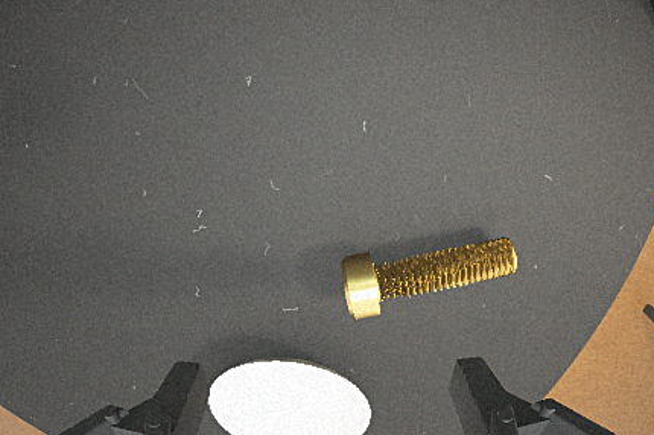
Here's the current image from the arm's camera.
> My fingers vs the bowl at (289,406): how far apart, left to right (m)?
My estimate is 0.027 m to the left.
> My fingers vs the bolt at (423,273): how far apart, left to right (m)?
My estimate is 0.044 m to the right.
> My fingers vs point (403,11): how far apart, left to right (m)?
My estimate is 0.033 m to the right.
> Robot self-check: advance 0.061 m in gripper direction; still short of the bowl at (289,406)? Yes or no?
yes
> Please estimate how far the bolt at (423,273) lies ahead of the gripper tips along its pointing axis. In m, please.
Looks like 0.058 m.
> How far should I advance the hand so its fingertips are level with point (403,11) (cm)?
Around 7.7 cm forward.
